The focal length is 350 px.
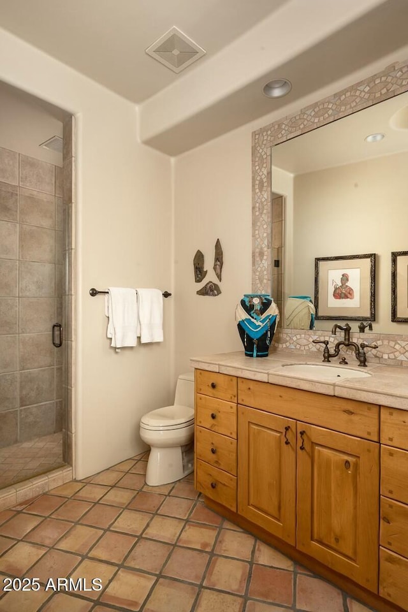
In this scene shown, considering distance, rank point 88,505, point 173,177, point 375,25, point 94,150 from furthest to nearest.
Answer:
point 173,177
point 94,150
point 88,505
point 375,25

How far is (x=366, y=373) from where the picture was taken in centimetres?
161

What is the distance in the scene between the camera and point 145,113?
2621mm

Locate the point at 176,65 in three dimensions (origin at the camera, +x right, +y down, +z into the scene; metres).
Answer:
(-0.17, -1.51, 2.20)

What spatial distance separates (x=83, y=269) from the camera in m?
2.32

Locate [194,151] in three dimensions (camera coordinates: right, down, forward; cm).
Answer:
(-7, -124, 280)

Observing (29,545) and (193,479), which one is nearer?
(29,545)

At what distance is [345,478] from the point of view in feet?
4.40

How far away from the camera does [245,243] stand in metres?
2.43

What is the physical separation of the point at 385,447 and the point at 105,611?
47.5 inches

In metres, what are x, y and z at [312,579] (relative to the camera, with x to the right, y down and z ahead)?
(0.45, 1.15, 1.47)

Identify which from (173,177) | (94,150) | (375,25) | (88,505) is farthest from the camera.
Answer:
(173,177)

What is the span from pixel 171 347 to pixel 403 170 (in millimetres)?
2043

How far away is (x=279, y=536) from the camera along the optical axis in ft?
5.16

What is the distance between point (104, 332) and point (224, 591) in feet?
5.29

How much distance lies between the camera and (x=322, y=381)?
4.61ft

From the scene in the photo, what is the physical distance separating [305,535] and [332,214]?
1608 millimetres

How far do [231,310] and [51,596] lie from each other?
1.79 meters

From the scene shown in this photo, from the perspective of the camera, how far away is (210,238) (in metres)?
2.67

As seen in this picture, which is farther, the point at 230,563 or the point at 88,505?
the point at 88,505

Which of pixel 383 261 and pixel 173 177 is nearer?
pixel 383 261

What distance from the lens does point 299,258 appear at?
7.02 ft

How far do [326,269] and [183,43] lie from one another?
5.05 feet
